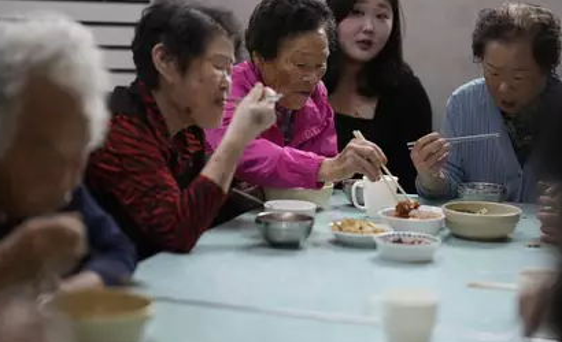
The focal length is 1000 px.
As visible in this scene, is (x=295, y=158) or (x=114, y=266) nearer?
(x=114, y=266)

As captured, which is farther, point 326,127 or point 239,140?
point 326,127

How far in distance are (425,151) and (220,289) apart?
4.34 feet

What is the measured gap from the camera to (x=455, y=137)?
11.5 ft

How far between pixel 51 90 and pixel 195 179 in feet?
2.69

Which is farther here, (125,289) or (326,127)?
(326,127)

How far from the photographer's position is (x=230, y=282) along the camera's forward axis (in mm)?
2146

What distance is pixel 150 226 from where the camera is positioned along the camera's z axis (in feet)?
7.69

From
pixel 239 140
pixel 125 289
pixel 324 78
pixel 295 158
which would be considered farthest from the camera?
pixel 324 78

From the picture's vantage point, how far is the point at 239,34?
257 centimetres

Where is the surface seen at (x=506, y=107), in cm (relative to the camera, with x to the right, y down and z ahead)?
(78, -22, 344)

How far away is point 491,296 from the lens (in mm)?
2136

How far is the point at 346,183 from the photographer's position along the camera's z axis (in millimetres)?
3273

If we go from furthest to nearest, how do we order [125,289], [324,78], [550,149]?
[324,78]
[125,289]
[550,149]

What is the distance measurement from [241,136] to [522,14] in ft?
4.52

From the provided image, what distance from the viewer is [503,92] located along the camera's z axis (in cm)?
340

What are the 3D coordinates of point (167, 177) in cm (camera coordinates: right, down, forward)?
(-27, 1, 240)

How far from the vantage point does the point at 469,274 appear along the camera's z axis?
7.65 ft

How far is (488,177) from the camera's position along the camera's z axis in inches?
137

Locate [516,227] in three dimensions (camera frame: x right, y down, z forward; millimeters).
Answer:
(687, 166, 2903)

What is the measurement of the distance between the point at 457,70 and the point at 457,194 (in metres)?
0.99

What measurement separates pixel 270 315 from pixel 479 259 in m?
0.80

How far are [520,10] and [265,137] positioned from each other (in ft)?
3.30
